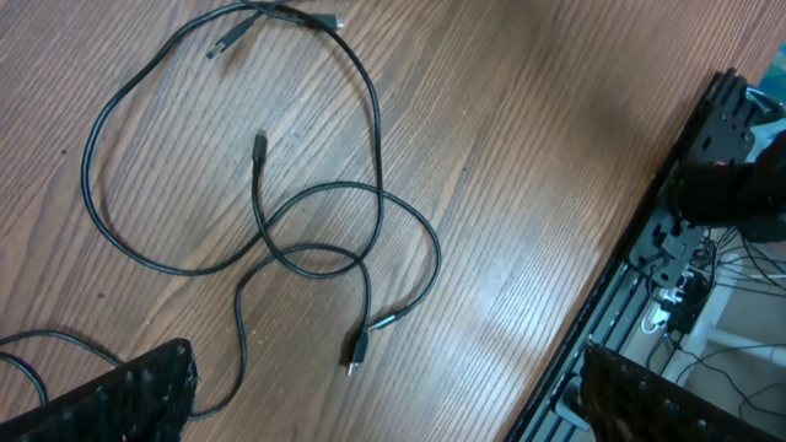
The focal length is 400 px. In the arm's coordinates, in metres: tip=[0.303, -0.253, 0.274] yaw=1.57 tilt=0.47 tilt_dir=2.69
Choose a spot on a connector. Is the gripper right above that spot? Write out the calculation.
Connector: pixel (361, 344)
Where the gripper would land: (327, 246)
Error right in the picture ≈ 0.032 m
Error up in the picture ≈ -0.091 m
Picture right, in the arm's axes = (cos(yaw), sin(yaw)) = (cos(1.57), sin(1.57)) = (0.001, 1.000)
Picture up, in the arm's axes = (-sin(yaw), cos(yaw)) = (-1.000, 0.001)
Move = error right × picture right + error up × picture up = 0.032 × (0.001, 1.000) + (-0.091) × (-1.000, 0.001) = (0.091, 0.032) m
Goal = tip + move = (0.303, -0.253) + (0.091, 0.032) = (0.394, -0.221) m
Distance to move = √(0.091² + 0.032²) = 0.096 m
Lined up (within 0.02 m)? 0.096 ≥ 0.02, so no
